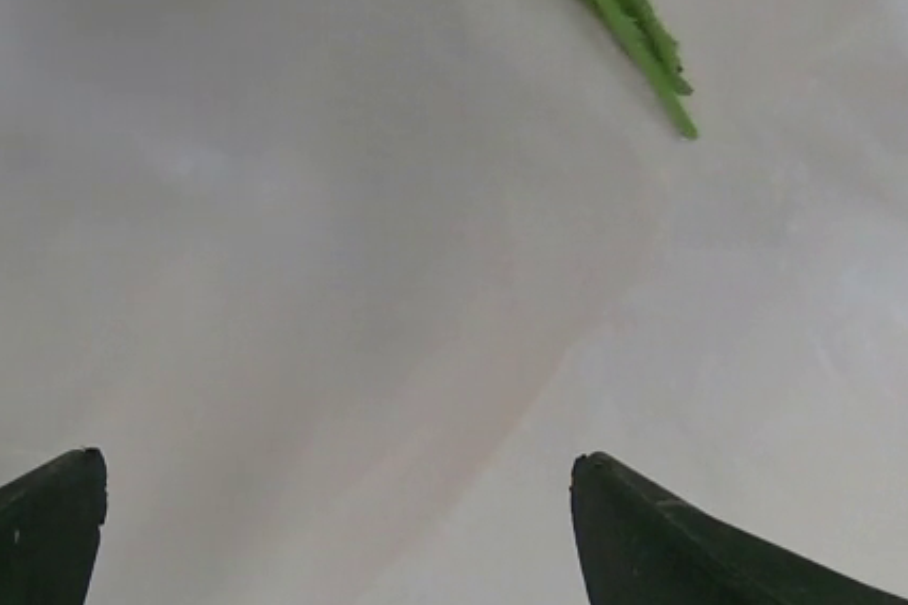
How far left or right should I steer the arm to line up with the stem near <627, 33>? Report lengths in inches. right: 3.7
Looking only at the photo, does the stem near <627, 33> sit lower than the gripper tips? no
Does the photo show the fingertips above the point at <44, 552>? yes
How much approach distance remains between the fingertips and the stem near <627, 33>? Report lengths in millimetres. 185
